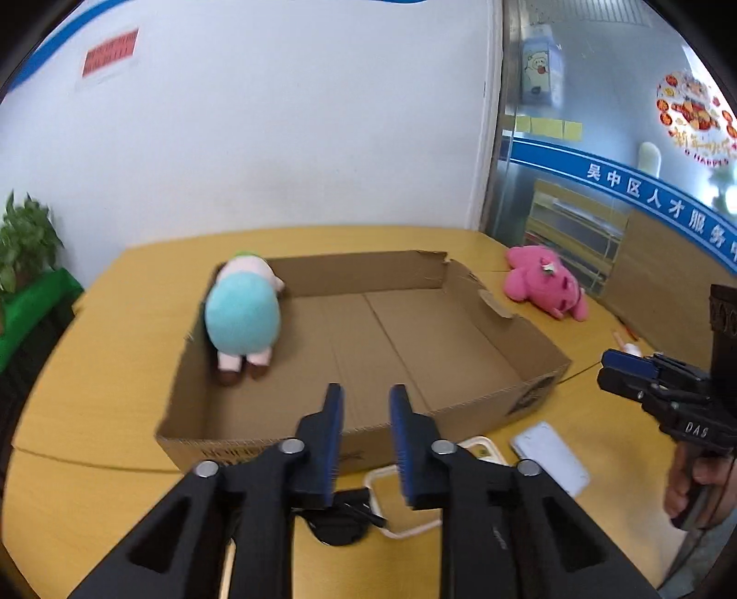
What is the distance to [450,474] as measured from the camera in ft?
0.211

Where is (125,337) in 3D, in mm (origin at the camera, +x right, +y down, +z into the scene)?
(-412, 34, 359)

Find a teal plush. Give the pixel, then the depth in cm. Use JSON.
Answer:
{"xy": [242, 318], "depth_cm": 29.9}

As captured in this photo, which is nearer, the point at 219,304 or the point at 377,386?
the point at 219,304

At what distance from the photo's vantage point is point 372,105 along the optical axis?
0.740 m

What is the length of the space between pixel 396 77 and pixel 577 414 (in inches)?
41.29

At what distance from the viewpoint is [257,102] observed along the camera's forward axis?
2.062 feet

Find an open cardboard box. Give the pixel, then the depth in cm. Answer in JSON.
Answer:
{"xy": [465, 410], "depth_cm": 23.4}

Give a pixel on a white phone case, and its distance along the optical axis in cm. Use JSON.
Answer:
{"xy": [479, 445], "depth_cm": 28.3}

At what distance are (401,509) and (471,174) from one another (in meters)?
1.155

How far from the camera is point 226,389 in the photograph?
0.309 metres

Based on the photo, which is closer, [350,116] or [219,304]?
[219,304]

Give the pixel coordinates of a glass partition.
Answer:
[599,208]

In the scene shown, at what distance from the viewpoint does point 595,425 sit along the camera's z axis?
0.981ft

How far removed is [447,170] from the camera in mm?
954

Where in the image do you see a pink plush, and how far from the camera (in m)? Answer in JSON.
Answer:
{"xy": [544, 286], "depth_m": 0.538}

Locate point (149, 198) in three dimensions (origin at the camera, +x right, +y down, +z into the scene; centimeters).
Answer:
(-69.8, -38.7, 66.3)

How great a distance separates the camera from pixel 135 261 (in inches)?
24.25

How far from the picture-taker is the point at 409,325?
46.4 cm

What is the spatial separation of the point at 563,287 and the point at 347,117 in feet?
2.612

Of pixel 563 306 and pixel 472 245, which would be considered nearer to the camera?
pixel 563 306

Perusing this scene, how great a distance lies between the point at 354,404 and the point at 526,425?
22.8cm
